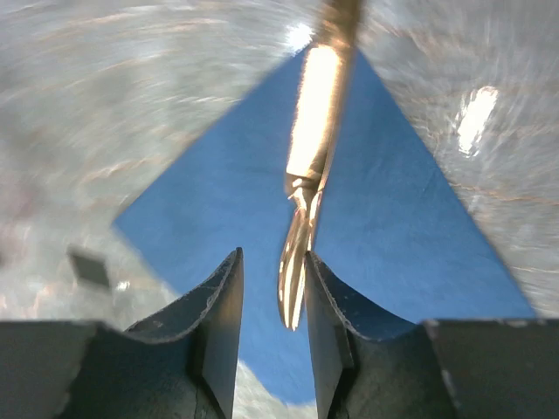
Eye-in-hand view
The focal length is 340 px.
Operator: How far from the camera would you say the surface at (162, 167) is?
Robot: about 8.1in
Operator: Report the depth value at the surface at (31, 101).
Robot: about 8.4in
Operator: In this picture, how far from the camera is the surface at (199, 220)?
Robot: about 8.4in
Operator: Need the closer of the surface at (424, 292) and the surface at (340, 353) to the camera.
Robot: the surface at (340, 353)
